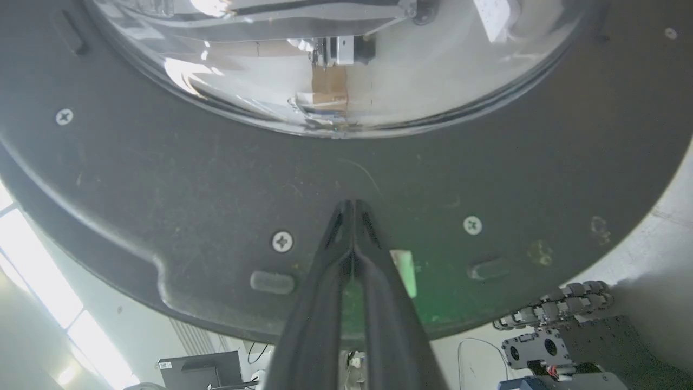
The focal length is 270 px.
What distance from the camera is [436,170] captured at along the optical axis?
151 mm

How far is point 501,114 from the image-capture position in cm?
16.6

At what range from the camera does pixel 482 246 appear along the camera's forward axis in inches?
5.20

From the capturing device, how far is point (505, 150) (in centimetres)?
15.6

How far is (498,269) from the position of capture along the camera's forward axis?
128mm
